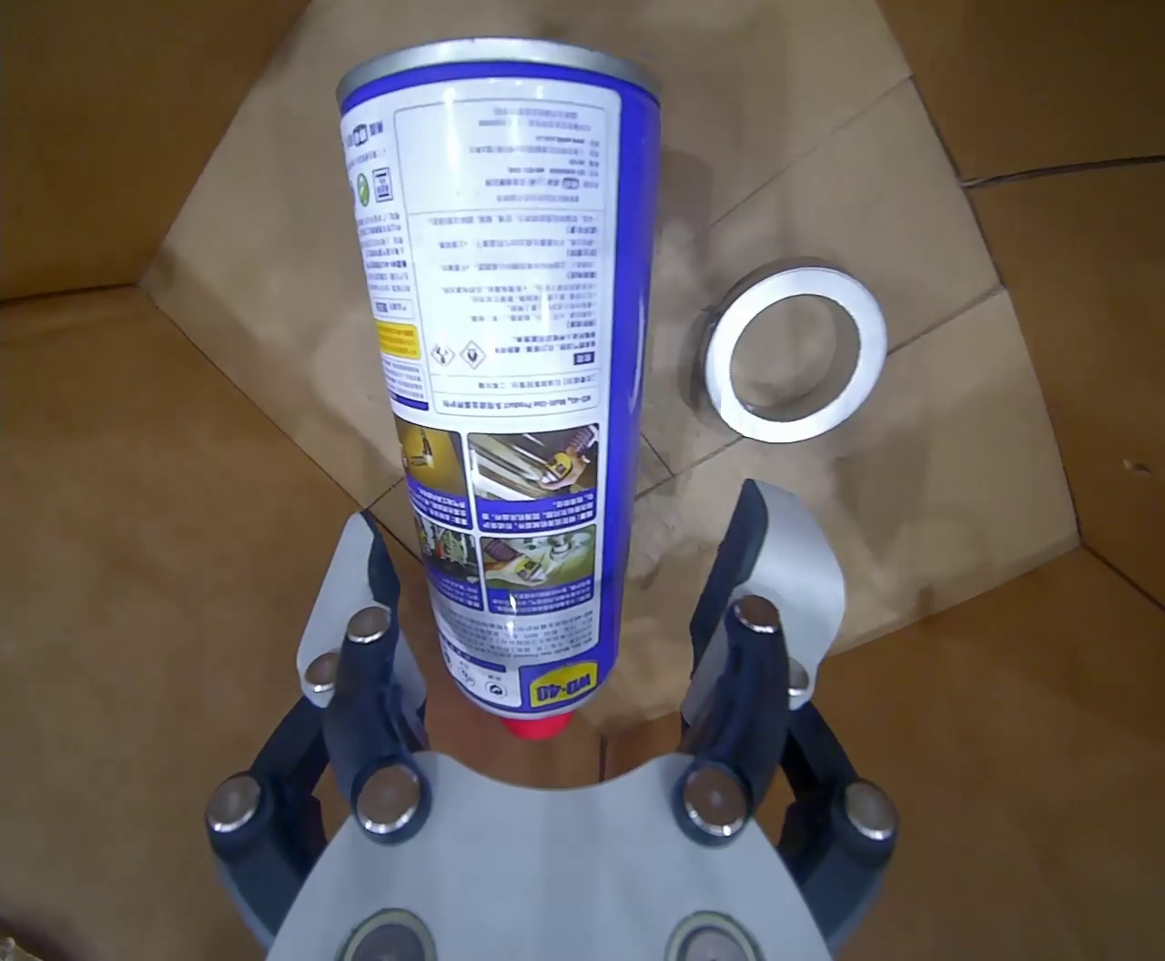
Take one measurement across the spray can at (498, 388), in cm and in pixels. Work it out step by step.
Real size ≈ 13.7 cm
Edges: (498, 38), (498, 716)
Size in the image = 716 - 38 = 678 px
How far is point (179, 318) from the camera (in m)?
0.156
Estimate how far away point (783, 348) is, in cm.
13.5
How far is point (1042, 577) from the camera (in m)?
0.155
